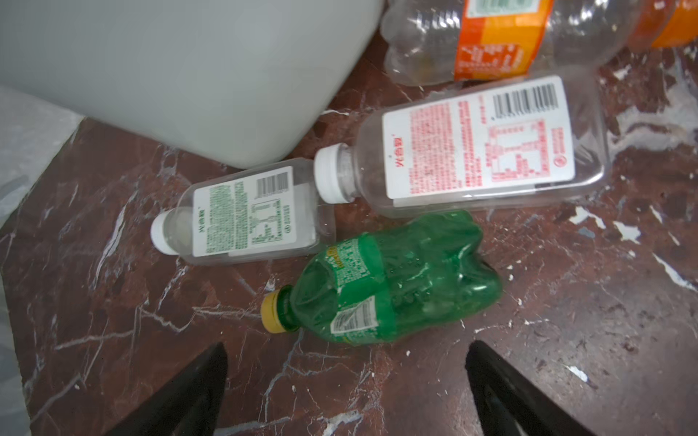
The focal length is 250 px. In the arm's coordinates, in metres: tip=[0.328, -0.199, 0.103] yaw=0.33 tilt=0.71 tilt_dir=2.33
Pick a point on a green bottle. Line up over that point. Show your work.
Green bottle: at (400, 282)
Spot straight below the gripper: (373, 328)
Offset right in the picture: about 0.016 m
Offset up in the picture: about 0.024 m
Picture right, in the arm's axes = (cos(yaw), sin(yaw)) = (cos(0.33), sin(0.33)) = (0.946, 0.324)
Picture up, in the arm's axes = (-sin(yaw), cos(yaw)) = (-0.324, 0.946)
Move = offset right * picture right + offset up * picture up = 0.016 * (0.946, 0.324) + 0.024 * (-0.324, 0.946) = (0.007, 0.028) m
Goal = tip + move = (0.328, -0.199) + (0.007, 0.028) = (0.335, -0.171) m
Length of the move = sqrt(0.007^2 + 0.028^2) = 0.029 m
Lined up to begin with (within 0.02 m)? 0.029 >= 0.02, so no
